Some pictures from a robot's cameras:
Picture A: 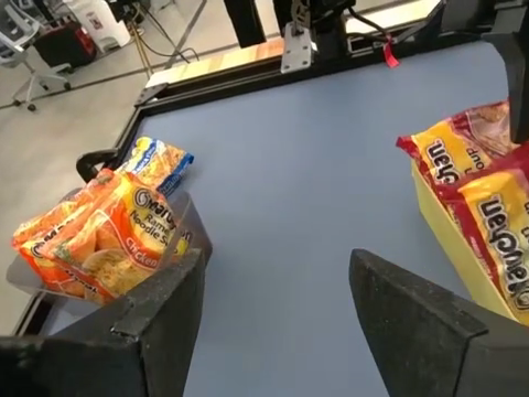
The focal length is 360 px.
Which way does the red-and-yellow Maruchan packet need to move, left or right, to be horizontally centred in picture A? left
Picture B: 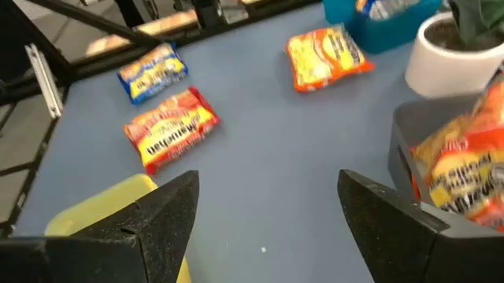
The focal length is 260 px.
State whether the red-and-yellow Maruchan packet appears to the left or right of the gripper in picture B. left
